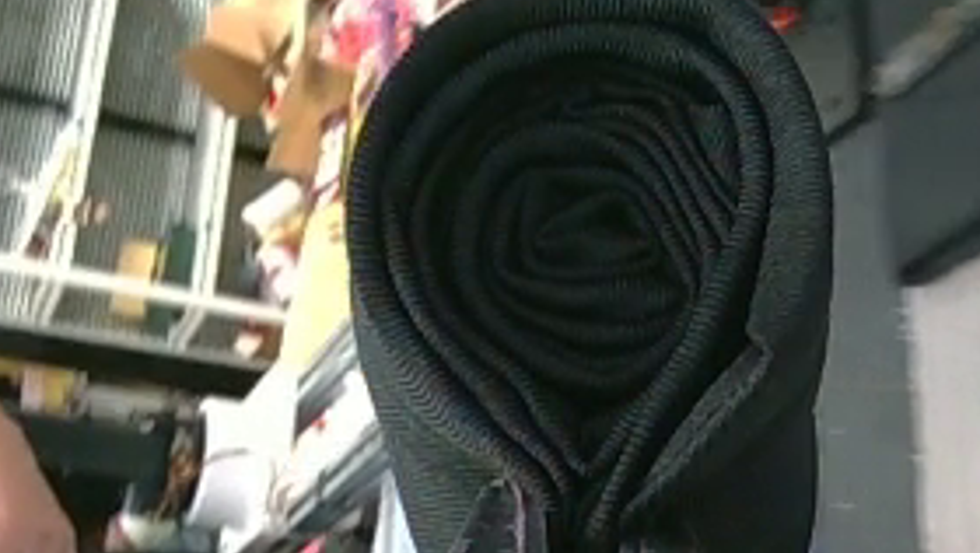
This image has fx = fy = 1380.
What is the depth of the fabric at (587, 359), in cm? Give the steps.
Real size ≈ 4.9 cm
Endpoints: (365, 376), (823, 343)
Size in pixels = √((823 − 365)² + (376 − 343)²) = 459 px
Depth = focal length × real size ÷ size in pixels = 1380 × 4.9 ÷ 459 = 14.7 cm
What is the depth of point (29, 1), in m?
4.099
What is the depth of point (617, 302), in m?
0.145
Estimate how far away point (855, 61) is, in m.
0.532
